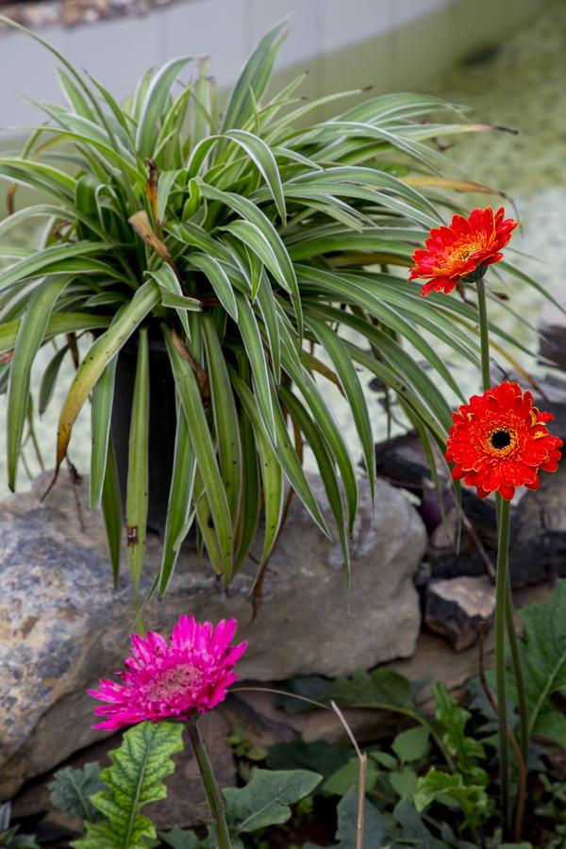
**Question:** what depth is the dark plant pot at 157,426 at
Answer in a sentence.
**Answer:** The dark plant pot at 157,426 is at a depth of 1397 mm.

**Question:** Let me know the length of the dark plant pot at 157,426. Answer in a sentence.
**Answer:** Measured along its longest side, the dark plant pot at 157,426 is about 164 mm.

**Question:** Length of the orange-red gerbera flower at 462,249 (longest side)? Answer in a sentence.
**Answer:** The overall length of the orange-red gerbera flower at 462,249 works out to 80 mm.

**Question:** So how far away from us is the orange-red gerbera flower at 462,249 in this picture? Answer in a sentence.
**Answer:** The orange-red gerbera flower at 462,249 sits 1091 mm from the camera.

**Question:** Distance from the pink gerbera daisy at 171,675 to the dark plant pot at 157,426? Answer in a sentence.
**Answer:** The Euclidean distance from the dark plant pot at 157,426 to the pink gerbera daisy at 171,675 measures 422 mm.

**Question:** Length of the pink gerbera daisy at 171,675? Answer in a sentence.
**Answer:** Based on the photo, the length of the pink gerbera daisy at 171,675 is estimated at 109 mm.

